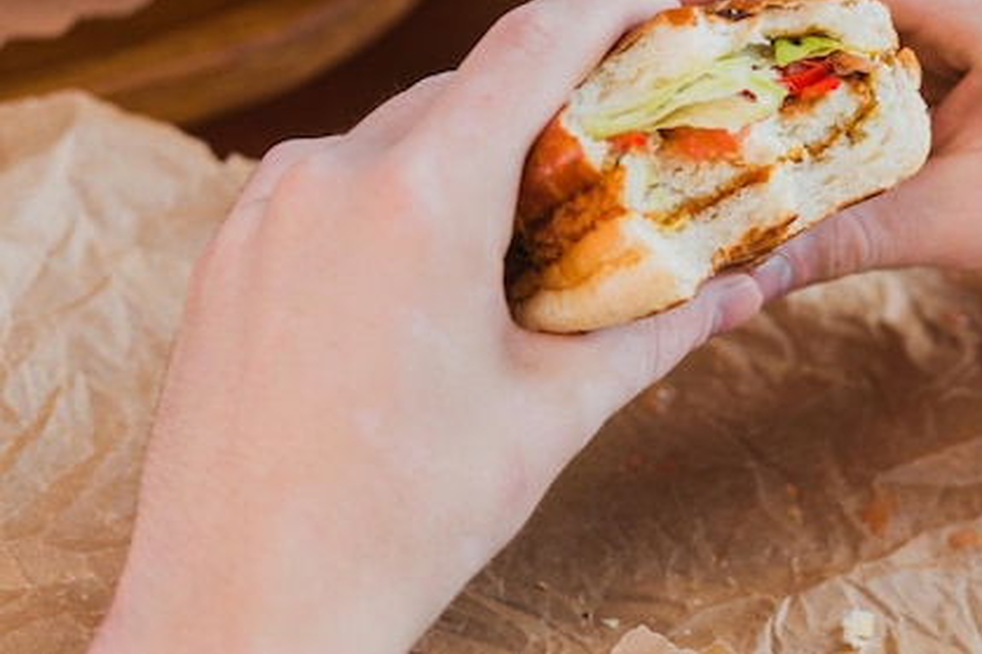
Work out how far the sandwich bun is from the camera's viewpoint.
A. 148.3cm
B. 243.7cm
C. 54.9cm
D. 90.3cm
C.
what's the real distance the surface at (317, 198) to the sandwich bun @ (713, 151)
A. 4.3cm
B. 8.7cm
B.
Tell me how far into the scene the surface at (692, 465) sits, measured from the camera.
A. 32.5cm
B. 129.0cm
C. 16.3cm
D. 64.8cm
D.
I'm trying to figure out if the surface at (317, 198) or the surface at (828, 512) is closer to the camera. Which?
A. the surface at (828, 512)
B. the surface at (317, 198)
B.
